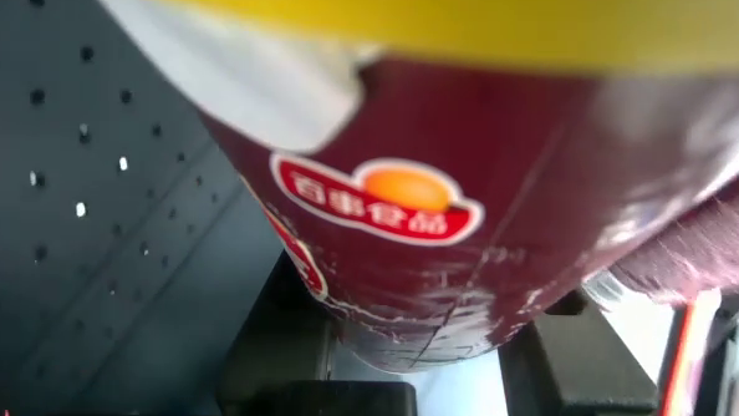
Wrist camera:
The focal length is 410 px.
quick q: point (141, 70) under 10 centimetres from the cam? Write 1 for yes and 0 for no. 0
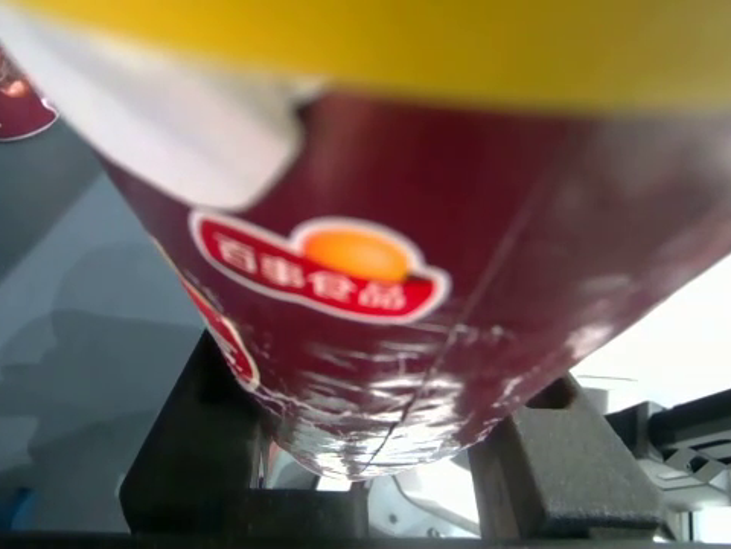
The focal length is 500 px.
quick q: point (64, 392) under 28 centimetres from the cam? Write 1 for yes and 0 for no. 1
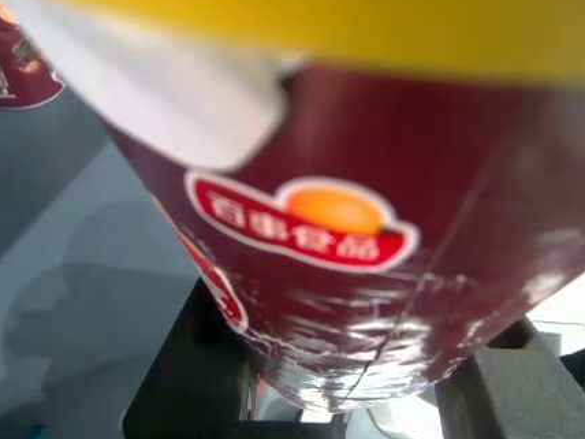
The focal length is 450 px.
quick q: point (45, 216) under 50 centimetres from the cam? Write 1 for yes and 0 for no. 1
